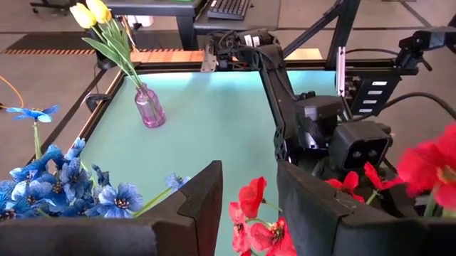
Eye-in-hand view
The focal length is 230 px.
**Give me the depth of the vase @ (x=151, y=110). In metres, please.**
0.632 m

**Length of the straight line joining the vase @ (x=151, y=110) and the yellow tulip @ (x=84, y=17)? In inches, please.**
10.1 in

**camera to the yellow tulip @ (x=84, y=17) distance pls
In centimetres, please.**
47.1 cm

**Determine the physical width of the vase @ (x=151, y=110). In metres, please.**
0.061 m

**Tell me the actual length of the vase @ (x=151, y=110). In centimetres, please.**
12.3 cm

